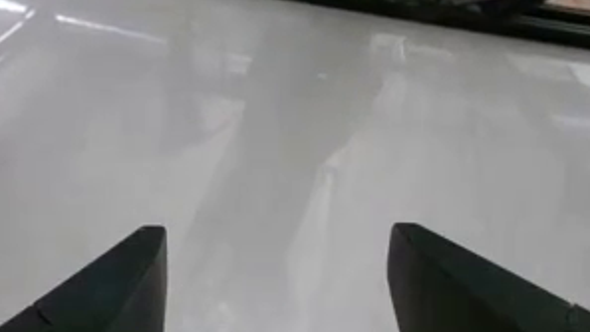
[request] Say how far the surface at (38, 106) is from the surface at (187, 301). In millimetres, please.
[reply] 205
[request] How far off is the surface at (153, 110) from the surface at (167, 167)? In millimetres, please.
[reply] 70
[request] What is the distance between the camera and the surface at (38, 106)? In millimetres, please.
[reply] 434
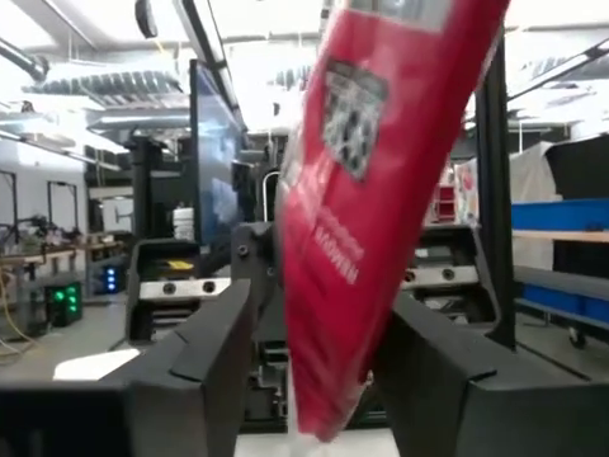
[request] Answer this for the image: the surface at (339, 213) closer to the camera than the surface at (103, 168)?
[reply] yes
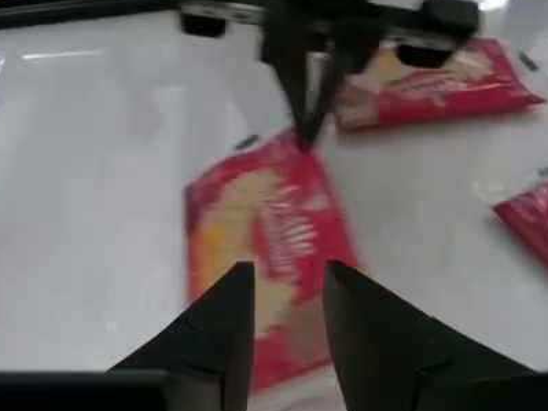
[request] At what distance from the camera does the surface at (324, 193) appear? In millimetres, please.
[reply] 247
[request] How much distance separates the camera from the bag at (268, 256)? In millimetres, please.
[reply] 238
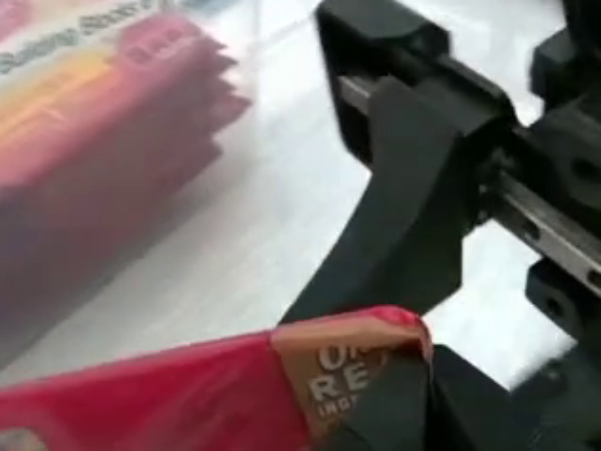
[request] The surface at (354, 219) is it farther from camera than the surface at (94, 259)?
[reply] no
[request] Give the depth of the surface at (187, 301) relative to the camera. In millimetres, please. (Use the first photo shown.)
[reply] 315
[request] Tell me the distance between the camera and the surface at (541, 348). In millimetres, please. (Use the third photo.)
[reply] 238
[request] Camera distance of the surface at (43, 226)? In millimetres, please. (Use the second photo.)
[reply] 4863
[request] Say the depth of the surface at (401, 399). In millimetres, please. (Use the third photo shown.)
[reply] 65
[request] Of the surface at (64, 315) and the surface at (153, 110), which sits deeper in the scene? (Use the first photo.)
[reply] surface at (153, 110)
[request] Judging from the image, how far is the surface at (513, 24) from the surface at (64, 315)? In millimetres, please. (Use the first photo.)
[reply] 638
